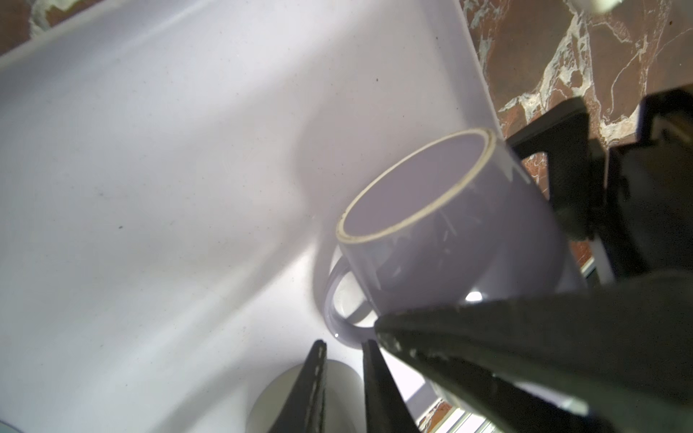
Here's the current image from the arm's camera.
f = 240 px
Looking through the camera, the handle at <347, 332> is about 15 centimetres away.
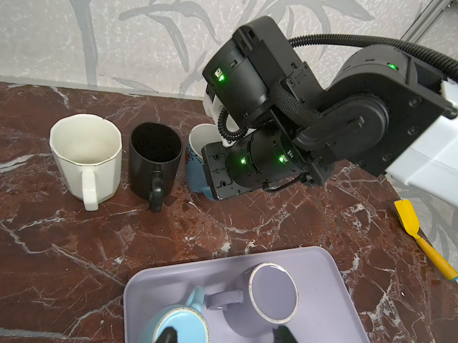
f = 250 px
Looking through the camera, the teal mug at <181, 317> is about 26 centimetres away.
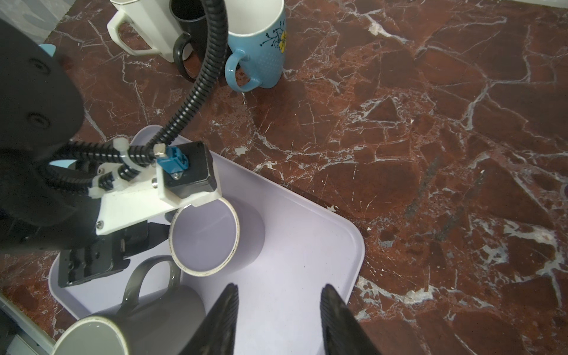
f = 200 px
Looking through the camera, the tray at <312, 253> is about 26 centimetres away.
